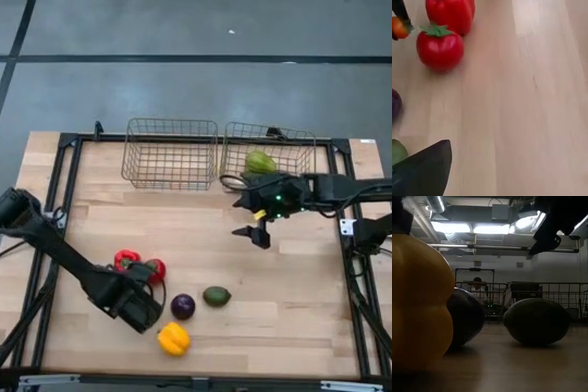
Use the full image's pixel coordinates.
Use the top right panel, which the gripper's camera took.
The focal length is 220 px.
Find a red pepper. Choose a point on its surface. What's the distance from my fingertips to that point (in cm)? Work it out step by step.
Where the fingertips would meet: at (522, 153), depth ≈ 10.9 cm
Red pepper: at (451, 8), depth ≈ 33.3 cm
Ahead = object depth - fingertip depth = 33.3 - 10.9 = 22.4 cm
Right of the fingertips ≈ -8.7 cm
Down from the fingertips ≈ -18.3 cm
Straight-line distance = √(ahead² + right² + down²) = √(22.4² + (-8.7)² + (-18.3)²) = 30.2 cm
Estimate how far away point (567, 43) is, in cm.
36.3
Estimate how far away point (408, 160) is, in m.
0.08
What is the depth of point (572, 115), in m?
0.31
